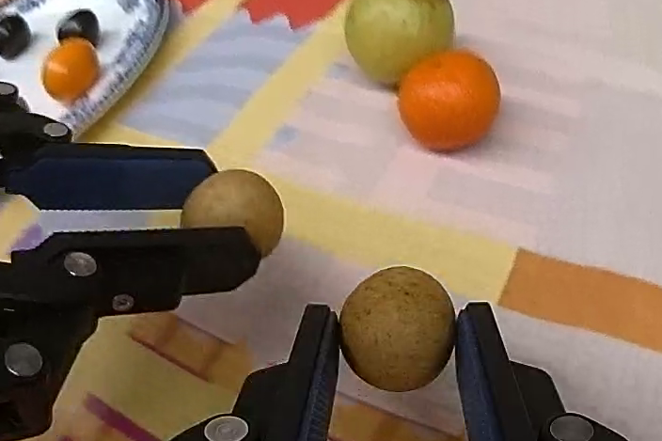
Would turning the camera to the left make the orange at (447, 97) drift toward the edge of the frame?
Yes

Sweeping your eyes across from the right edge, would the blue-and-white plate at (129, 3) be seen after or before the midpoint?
After

